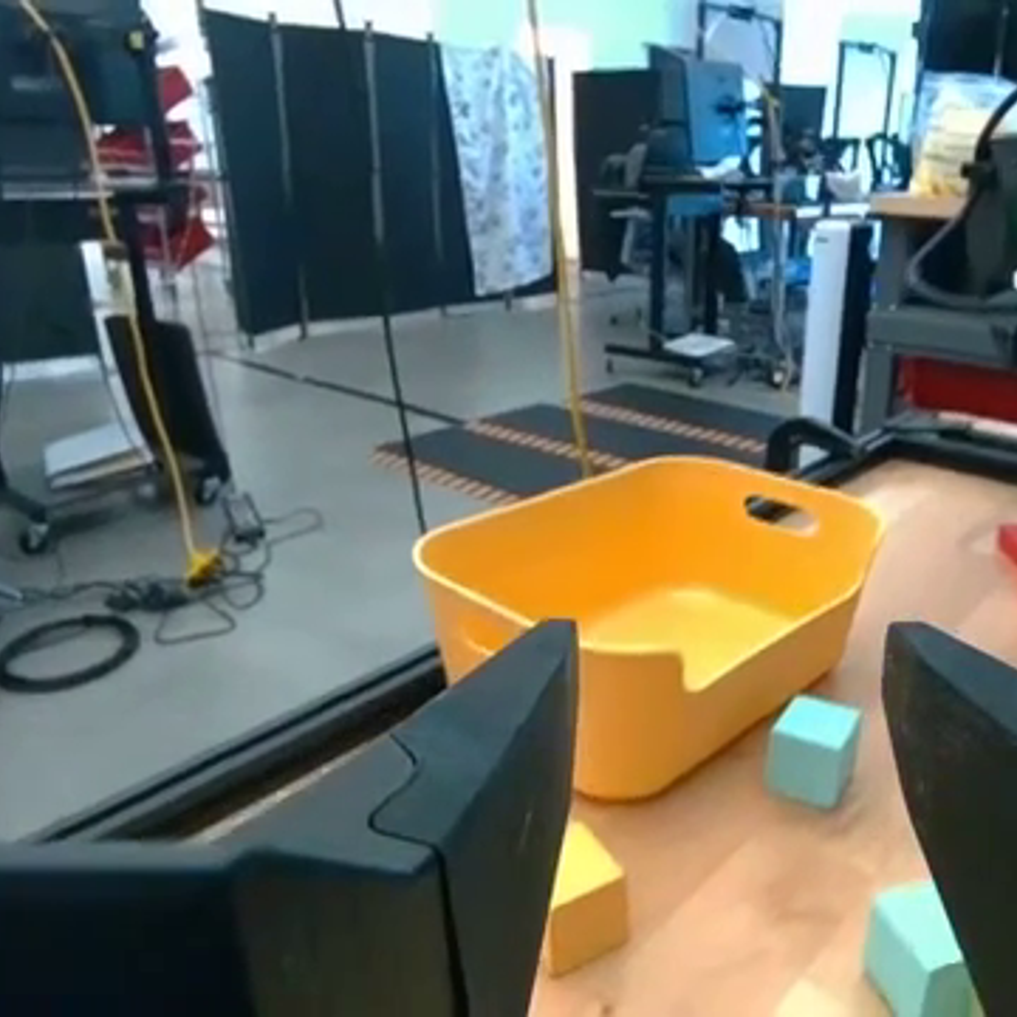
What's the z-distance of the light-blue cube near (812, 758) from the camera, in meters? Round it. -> Estimated at 0.36 m.
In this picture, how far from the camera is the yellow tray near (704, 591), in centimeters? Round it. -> It's roughly 53 cm from the lens.
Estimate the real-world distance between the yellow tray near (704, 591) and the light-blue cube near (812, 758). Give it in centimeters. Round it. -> ~18 cm
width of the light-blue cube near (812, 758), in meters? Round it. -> Something like 0.03 m.
